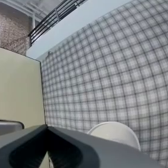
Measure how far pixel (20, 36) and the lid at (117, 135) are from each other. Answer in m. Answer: 3.746 m
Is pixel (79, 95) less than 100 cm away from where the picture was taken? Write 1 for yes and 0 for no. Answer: 1
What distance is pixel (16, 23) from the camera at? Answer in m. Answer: 2.391 m
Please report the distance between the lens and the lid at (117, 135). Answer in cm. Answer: 47.2 cm
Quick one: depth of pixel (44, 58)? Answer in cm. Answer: 121.8 cm
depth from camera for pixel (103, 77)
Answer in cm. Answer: 75.0 cm
